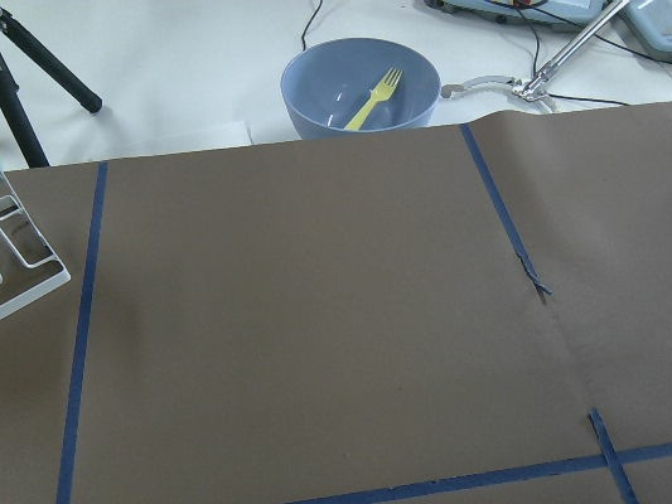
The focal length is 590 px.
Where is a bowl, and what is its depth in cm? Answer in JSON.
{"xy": [325, 85], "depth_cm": 77.0}
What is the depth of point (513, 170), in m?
0.61
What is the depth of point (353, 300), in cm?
52.0
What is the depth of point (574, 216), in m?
0.58
